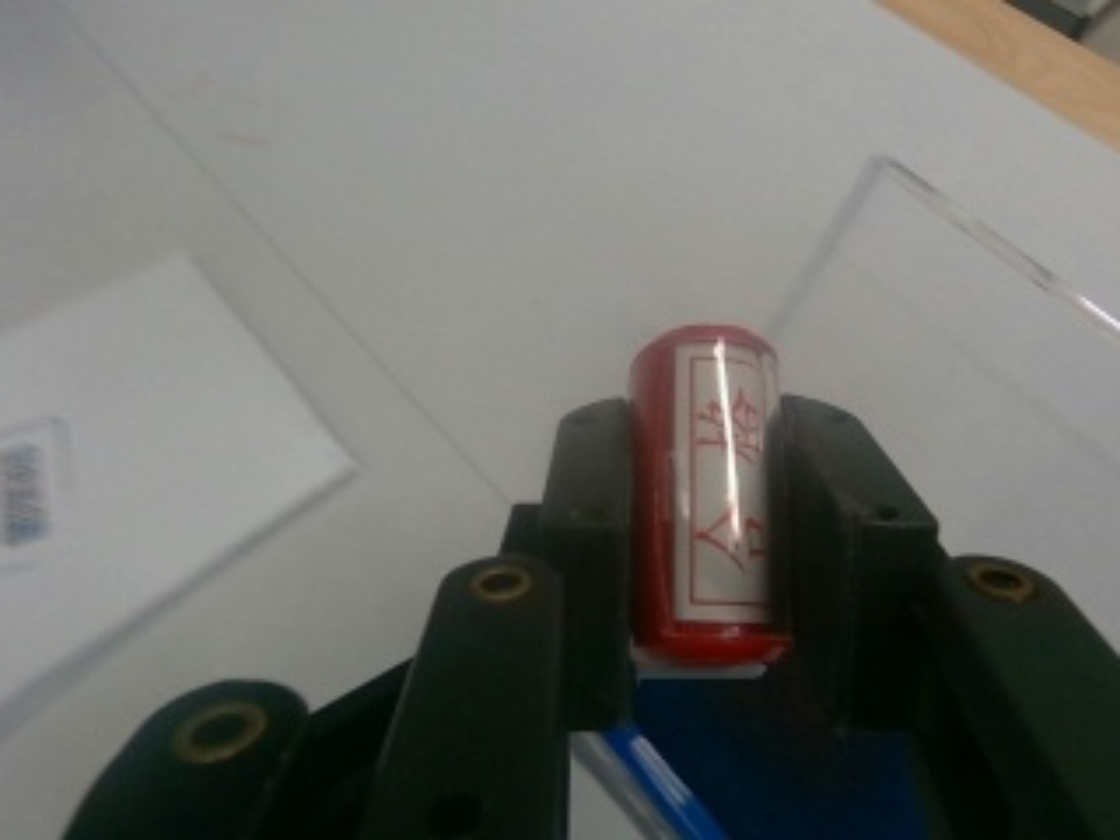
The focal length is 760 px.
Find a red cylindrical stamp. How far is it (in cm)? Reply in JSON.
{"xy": [705, 393], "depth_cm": 9.5}
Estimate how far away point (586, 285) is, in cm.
26.2
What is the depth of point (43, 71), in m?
0.296
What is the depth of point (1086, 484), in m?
0.237
